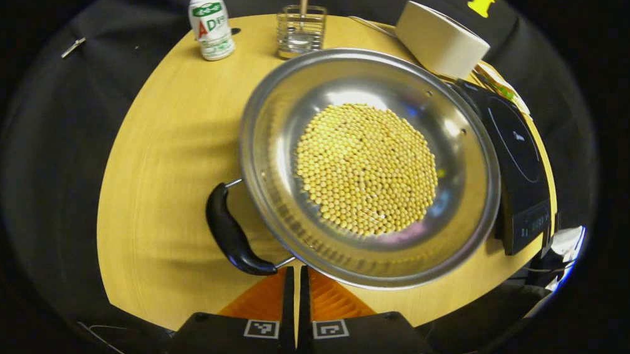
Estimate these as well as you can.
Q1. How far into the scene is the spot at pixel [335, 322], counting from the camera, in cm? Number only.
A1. 6.5

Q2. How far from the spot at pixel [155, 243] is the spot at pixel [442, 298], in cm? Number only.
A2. 35.7

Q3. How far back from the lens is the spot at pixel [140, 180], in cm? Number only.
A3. 17.9

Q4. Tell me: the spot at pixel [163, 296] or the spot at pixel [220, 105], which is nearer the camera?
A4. spot at pixel [163, 296]

